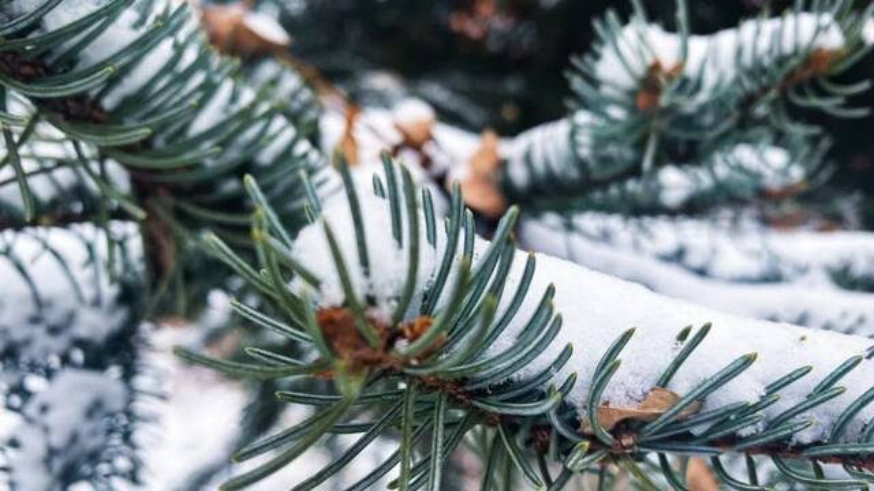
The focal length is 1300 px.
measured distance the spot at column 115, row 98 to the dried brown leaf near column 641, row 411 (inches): 6
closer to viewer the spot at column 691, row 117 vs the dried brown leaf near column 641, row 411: dried brown leaf near column 641, row 411
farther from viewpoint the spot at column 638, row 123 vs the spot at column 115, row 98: spot at column 638, row 123
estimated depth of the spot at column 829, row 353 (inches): 11
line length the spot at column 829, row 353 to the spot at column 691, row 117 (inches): 5
